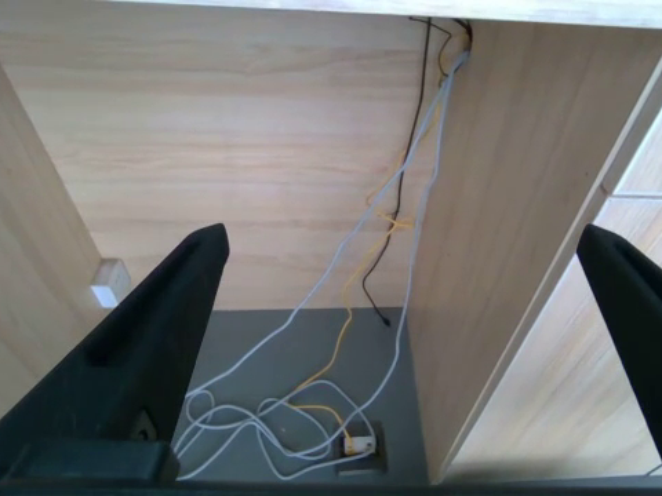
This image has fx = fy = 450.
At what distance from the camera does the point at (255, 426) appear?
A. 1.08 metres B. 1.80 metres
A
The point at (32, 226) is how far from the camera?
A. 0.46 metres B. 0.89 metres
B
Please tell me the depth of the point at (432, 411) as seen from the camera.
A. 0.21 metres B. 0.96 metres C. 0.45 metres
B
Estimate the camera's range to the point at (603, 375).
A. 0.80 metres B. 0.55 metres
B
Which one's further back, the point at (362, 94) or the point at (72, 186)?
A. the point at (72, 186) B. the point at (362, 94)
A
Distance of the point at (422, 29) from the lens?
A. 0.75 metres B. 1.48 metres
A
